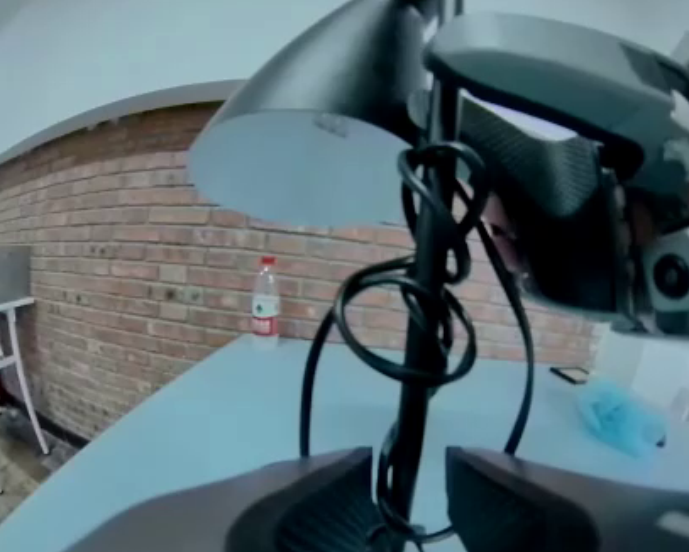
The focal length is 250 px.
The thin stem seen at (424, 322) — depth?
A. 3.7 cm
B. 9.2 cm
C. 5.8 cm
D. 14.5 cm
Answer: B
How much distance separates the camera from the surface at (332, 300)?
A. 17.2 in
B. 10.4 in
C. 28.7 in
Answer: C
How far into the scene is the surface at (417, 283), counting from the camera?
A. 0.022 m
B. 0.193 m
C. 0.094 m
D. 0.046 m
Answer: C
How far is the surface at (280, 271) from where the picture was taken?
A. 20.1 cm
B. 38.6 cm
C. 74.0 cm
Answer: C
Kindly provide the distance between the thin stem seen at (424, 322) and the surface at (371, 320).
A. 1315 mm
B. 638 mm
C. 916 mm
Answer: B
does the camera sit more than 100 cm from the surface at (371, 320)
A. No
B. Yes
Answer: A
